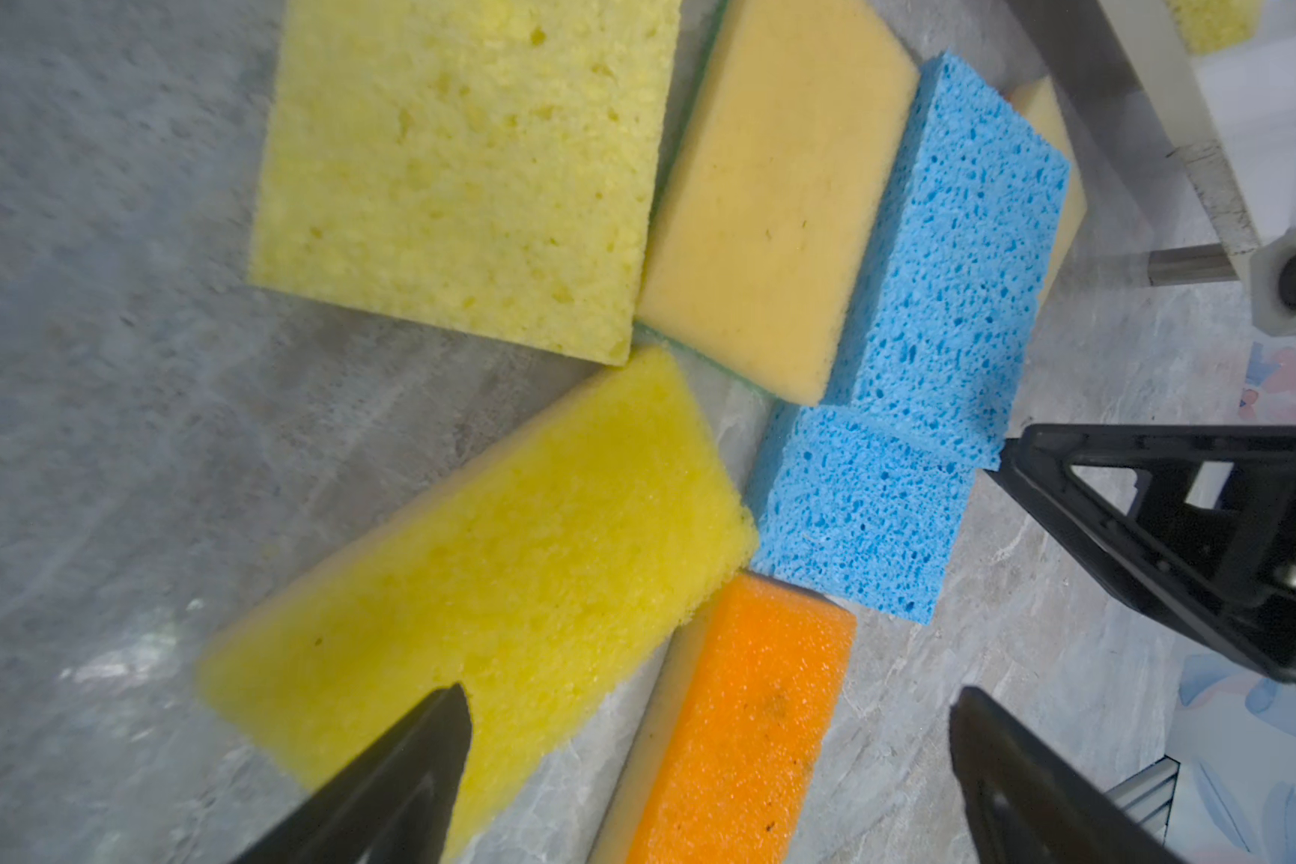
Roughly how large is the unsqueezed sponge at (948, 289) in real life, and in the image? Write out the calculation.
Real span: about 12.2 cm
Opposite edges: (909, 439), (1000, 96)
Span in the image = sqrt((1000 - 909)^2 + (439 - 96)^2) = 355 px
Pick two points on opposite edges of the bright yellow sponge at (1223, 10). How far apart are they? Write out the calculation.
Real span: about 3.2 cm
Opposite edges: (1170, 10), (1261, 10)
Span in the image = 1261 - 1170 = 91 px
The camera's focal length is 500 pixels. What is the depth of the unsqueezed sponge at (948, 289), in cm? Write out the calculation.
Depth = focal length * real span / span in the image = 500 * 12.2 / 355 = 17.2 cm
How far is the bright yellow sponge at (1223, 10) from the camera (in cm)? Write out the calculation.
Depth = focal length * real span / span in the image = 500 * 3.2 / 91 = 17.6 cm
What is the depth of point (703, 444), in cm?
14.4
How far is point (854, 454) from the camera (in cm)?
19.0
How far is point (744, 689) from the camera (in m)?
0.163
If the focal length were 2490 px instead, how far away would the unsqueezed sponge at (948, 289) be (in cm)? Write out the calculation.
Depth = focal length * real span / span in the image = 2490 * 12.2 / 355 = 85.6 cm
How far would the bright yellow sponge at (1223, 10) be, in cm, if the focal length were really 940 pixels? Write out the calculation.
Depth = focal length * real span / span in the image = 940 * 3.2 / 91 = 33.1 cm
